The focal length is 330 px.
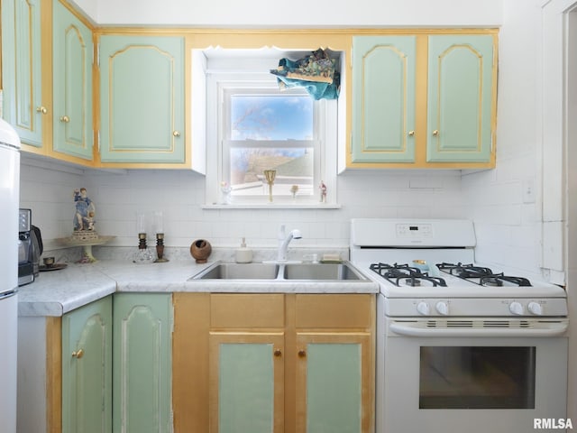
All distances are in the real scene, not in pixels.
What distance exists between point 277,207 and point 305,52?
1019 millimetres

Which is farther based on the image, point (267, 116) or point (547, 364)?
point (267, 116)

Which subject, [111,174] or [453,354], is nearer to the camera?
[453,354]

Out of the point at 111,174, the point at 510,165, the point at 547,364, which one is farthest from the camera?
the point at 111,174

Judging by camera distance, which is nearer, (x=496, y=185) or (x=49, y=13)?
(x=49, y=13)

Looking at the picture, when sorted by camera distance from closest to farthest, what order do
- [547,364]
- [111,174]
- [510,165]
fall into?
[547,364] → [510,165] → [111,174]

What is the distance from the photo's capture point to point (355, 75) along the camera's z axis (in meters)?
1.87

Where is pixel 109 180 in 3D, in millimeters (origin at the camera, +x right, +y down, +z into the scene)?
(-1208, -240, 2227)

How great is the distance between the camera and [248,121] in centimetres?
234

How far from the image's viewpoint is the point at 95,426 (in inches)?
56.2

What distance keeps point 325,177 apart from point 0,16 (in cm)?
178

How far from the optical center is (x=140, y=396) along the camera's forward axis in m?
1.55

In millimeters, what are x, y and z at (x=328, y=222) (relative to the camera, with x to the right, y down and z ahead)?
(273, 40, 2248)

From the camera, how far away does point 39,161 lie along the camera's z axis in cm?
183

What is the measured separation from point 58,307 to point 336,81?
6.10 feet

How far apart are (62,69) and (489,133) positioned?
228 cm

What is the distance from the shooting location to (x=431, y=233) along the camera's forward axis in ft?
6.93

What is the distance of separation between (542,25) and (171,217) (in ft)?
7.50

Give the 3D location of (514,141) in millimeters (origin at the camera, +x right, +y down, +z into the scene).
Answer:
(1180, -393, 1723)

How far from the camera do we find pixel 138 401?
5.08 ft

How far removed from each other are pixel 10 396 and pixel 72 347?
0.25 meters

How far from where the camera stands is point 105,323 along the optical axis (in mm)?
1487

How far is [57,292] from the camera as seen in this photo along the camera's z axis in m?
1.31
